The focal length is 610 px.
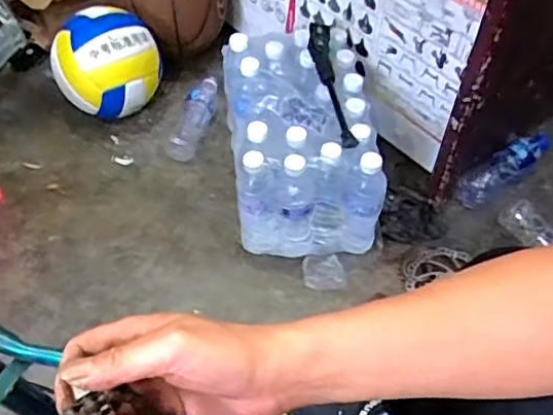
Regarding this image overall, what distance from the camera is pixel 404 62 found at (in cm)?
109.1

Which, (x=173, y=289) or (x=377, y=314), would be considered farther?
(x=173, y=289)

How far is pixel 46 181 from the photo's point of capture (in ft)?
3.898

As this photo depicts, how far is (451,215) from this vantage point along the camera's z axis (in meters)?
1.136

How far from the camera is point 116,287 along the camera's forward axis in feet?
3.533

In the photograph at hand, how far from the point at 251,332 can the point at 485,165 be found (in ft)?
2.963

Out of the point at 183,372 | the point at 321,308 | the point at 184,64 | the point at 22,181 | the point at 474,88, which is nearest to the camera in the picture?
the point at 183,372

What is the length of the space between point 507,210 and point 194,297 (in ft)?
1.937

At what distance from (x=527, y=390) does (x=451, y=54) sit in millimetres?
711

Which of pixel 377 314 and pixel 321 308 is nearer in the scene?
pixel 377 314

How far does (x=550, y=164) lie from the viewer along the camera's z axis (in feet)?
3.998

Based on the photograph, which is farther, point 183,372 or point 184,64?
point 184,64

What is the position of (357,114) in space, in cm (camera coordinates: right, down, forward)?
(13.5, -15.3, 104.0)

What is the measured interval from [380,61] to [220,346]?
0.888m

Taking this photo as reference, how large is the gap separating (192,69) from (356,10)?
426 millimetres

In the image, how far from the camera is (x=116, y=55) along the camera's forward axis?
1146mm

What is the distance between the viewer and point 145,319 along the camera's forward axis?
0.375 m

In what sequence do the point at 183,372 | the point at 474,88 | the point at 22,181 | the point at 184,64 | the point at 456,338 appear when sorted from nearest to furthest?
the point at 183,372
the point at 456,338
the point at 474,88
the point at 22,181
the point at 184,64

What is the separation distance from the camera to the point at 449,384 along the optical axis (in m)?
0.382

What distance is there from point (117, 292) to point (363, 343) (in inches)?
30.53

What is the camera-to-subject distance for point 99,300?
42.12 inches

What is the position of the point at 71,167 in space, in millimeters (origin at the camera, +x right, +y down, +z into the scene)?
(-406, -78, 1225)

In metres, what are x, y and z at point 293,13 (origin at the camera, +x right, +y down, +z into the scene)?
(0.034, -0.381, 1.254)
